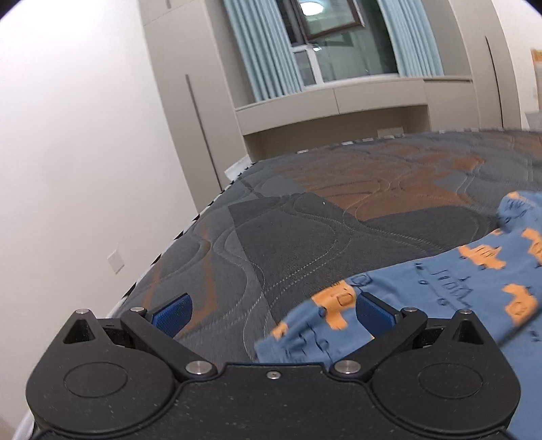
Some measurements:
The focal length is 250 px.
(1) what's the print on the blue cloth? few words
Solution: orange floral print
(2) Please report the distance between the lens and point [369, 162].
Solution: 731 millimeters
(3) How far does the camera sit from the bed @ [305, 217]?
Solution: 486 millimeters
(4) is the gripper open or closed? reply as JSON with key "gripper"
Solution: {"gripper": "open"}
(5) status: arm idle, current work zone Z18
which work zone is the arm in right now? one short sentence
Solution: The arm is in work zone Z18.
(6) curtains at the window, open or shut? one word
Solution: open
